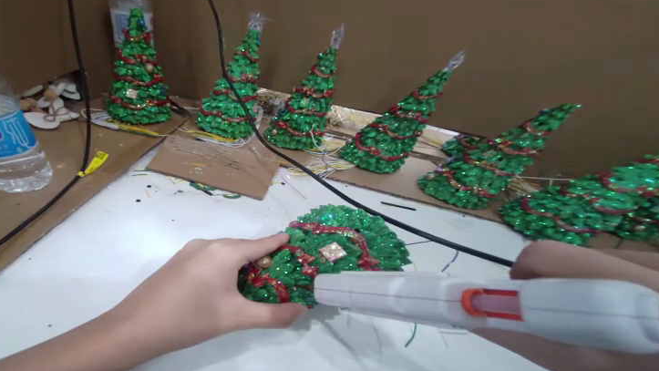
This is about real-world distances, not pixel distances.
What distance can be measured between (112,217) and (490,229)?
47.5 cm

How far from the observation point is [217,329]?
0.435 feet

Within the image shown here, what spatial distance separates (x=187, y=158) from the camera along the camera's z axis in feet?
1.220

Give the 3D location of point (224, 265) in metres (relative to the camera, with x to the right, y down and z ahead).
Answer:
(-0.056, 0.059, 0.149)

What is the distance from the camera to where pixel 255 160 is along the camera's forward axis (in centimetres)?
42.3

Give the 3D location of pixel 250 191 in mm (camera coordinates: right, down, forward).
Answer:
(-95, 7, 364)

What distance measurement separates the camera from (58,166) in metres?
0.263

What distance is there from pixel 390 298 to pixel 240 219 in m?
0.225

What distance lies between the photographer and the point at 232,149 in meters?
0.431

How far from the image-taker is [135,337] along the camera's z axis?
0.350 feet

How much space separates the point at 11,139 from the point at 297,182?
0.333 m

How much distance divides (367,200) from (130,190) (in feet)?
1.038

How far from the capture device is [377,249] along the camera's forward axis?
0.747 ft

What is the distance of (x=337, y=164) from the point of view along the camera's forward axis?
0.495 metres

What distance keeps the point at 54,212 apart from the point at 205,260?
0.211 meters

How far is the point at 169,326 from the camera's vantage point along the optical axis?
0.117 m

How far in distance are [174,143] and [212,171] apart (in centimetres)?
9.3

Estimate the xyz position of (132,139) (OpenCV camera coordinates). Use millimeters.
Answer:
(-263, -94, 356)
